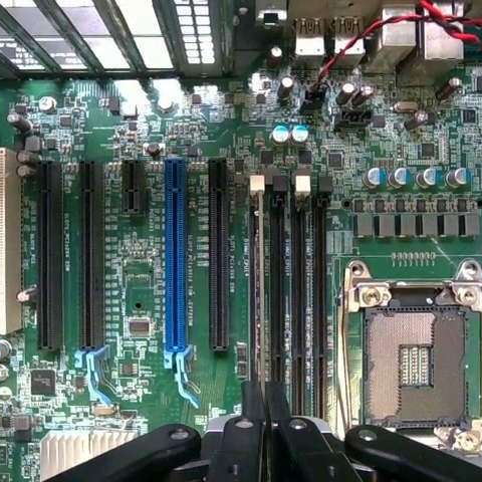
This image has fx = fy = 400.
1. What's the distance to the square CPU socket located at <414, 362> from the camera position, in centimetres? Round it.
19
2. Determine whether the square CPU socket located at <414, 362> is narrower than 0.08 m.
yes
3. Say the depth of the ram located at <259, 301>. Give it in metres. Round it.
0.19
